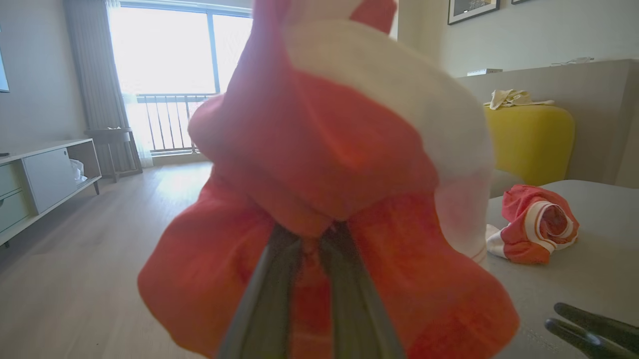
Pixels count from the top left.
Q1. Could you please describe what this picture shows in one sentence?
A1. A gripper holds up a red and white piece of fabric in a bright room with a large window, a low cabinet, and another bundle of red and white fabric lying on a grey surface.

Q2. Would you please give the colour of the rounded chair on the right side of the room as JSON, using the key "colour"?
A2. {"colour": "yellow"}

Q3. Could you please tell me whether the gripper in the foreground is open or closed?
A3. The gripper is closed on a piece of fabric.

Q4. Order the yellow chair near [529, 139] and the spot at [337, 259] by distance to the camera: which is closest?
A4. spot at [337, 259]

